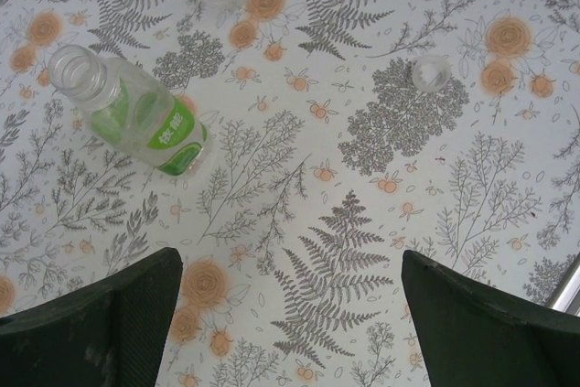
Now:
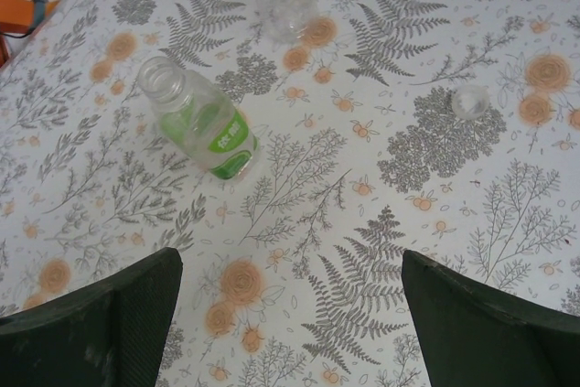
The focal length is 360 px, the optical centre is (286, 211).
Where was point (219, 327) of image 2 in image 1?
[184, 334]
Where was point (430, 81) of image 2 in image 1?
[388, 53]
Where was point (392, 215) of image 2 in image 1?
[357, 200]
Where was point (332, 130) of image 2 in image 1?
[288, 112]
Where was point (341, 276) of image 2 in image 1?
[309, 269]
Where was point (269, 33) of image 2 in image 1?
[211, 6]
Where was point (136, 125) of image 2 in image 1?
[72, 120]
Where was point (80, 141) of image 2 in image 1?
[8, 141]
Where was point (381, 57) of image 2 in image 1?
[335, 28]
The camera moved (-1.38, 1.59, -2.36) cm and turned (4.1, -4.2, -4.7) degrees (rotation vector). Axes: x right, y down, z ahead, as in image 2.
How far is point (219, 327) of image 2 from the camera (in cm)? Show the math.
In image 1: (184, 334)
Lens distortion: small
Corrected for the turn = (184, 334) rotated by (-4.1, 4.2, 4.7) degrees = (199, 353)
Shift in y = 353 - 327 = 26 px
Pixels from centre = 353 - 211 = 142 px
Depth = (focal length * move down - pixels from centre * move ahead) / shift = (360 * 1.59 - 142 * (-2.36)) / 26 = (572.4 - (-335.12)) / 26 = 907.52 / 26 = 34.9 cm
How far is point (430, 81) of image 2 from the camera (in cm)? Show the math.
In image 1: (388, 53)
Lens distortion: small
Corrected for the turn = (388, 53) rotated by (-4.1, 4.2, 4.7) degrees = (426, 89)
Shift in y = 89 - 81 = 8 px, too small to triangulate
Depth ~ 36.9 cm
